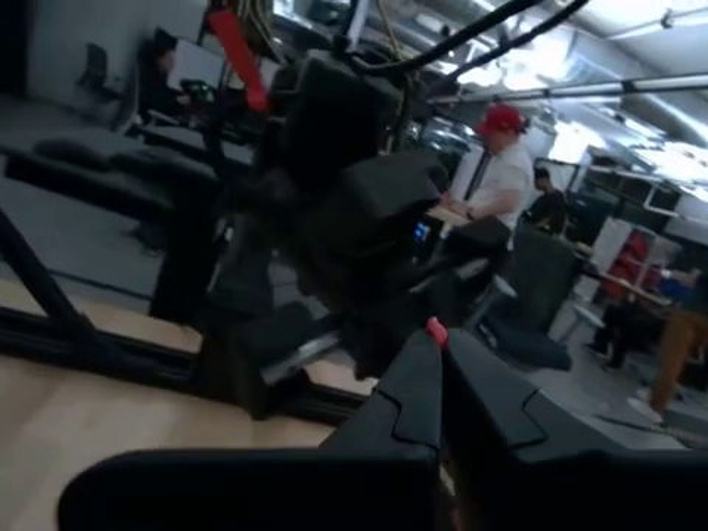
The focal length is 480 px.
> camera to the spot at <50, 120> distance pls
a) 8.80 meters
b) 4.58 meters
b
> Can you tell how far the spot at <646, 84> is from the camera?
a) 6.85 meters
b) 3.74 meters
b
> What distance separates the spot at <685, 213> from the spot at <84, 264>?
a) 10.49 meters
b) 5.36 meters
b
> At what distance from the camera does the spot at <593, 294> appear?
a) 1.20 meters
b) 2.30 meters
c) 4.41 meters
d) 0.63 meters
c
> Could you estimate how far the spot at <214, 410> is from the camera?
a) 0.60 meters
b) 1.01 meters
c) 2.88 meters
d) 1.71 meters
a
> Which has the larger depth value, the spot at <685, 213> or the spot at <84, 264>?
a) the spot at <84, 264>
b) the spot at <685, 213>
b
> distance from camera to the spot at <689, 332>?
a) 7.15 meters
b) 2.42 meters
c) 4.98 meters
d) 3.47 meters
d
